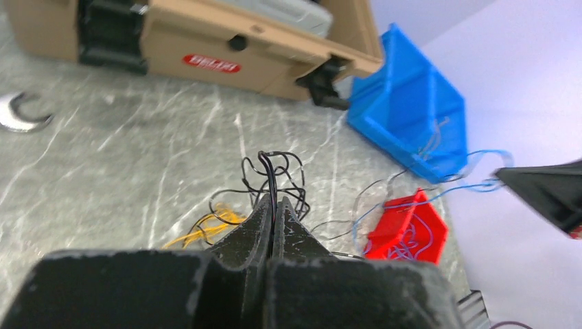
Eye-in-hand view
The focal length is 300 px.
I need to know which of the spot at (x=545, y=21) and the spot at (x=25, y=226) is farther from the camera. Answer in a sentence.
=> In terms of distance to the camera, between the spot at (x=545, y=21) and the spot at (x=25, y=226) the larger belongs to the spot at (x=545, y=21).
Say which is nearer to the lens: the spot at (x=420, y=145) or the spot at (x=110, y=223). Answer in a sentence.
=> When the spot at (x=420, y=145) and the spot at (x=110, y=223) are compared by distance to the camera, the closer is the spot at (x=110, y=223).
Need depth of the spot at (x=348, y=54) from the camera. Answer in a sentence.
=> The picture puts the spot at (x=348, y=54) at a depth of 39.6 centimeters.
